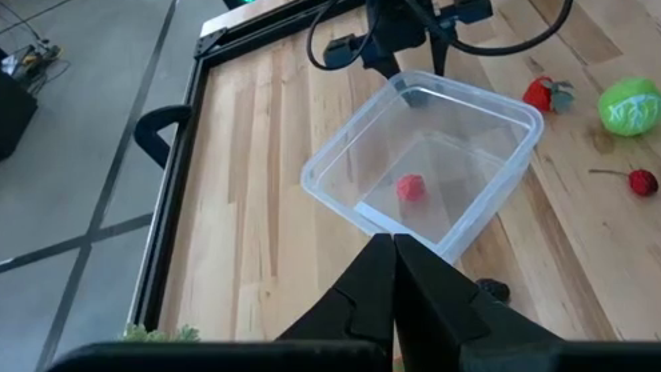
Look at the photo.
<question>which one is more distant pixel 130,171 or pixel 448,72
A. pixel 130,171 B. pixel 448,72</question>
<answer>A. pixel 130,171</answer>
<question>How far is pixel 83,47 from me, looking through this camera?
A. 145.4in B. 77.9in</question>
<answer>A. 145.4in</answer>
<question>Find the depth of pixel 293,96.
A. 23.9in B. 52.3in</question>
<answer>A. 23.9in</answer>
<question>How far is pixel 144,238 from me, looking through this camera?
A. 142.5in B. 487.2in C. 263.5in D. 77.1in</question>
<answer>D. 77.1in</answer>
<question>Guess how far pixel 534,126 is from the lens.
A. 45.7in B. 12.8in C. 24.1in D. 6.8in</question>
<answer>B. 12.8in</answer>
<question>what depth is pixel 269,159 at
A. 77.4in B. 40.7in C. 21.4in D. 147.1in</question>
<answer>C. 21.4in</answer>
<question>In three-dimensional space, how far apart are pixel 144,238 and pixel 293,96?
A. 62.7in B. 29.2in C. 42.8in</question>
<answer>A. 62.7in</answer>
